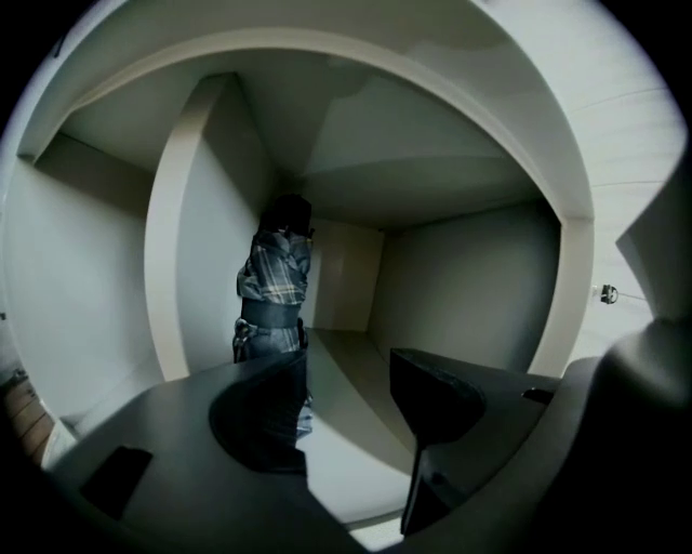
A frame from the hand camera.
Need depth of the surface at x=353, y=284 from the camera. 42.9 cm
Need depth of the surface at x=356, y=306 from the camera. 43.8 cm
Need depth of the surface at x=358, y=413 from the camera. 18.3 cm
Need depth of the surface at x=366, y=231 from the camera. 40.5 cm
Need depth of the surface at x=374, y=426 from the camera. 16.4 cm
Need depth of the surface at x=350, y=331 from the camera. 43.7 cm
